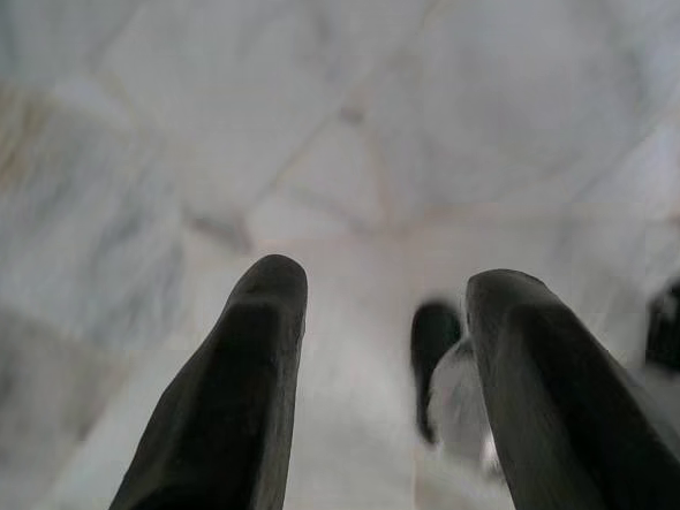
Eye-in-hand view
The estimated depth of the surface at [654, 97] from the camera is 0.593 metres.
Looking through the camera, the surface at [112, 7] is about 0.754 metres away.
The distance between the camera and the surface at [420, 245] comes out to 0.633 metres.
The distance between the camera and the surface at [455, 218] comes out to 0.626 metres.
Seen from the camera, the surface at [339, 290] lies at a depth of 0.648 metres.
